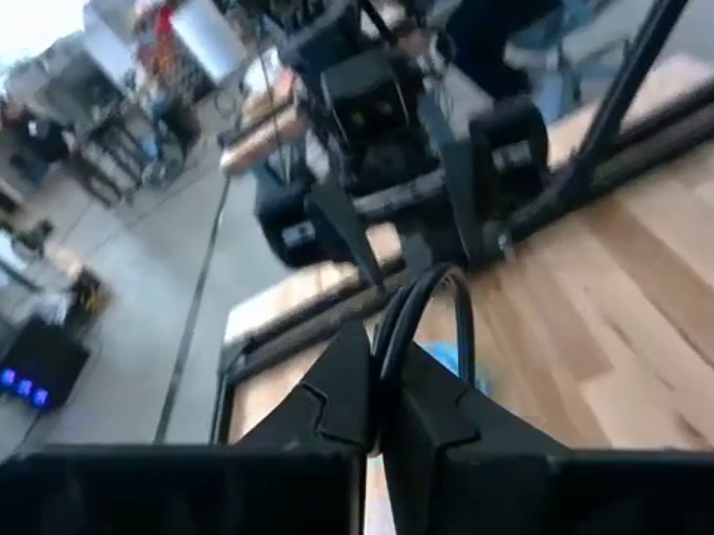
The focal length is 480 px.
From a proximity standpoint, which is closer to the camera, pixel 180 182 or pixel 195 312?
pixel 195 312

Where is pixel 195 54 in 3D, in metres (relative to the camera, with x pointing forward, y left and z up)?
(1.756, 0.600, 0.792)

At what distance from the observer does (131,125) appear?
5154mm

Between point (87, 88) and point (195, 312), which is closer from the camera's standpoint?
point (195, 312)

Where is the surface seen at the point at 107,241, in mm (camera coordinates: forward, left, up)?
(5148, 2747, 286)

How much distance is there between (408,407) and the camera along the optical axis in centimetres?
7.5

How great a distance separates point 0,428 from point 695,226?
391.1cm

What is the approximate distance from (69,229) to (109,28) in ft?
7.006

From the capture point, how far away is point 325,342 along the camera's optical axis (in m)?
0.647

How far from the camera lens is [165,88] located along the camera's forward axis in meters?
5.212

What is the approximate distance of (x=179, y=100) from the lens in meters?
5.290

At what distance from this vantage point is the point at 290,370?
0.644 metres

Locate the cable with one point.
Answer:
(405,335)

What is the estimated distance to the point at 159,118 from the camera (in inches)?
206.30

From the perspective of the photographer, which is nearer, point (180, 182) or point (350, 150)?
point (350, 150)

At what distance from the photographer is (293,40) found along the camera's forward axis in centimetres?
33.2

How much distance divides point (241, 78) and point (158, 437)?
5.552ft

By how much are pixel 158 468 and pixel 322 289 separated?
690 mm
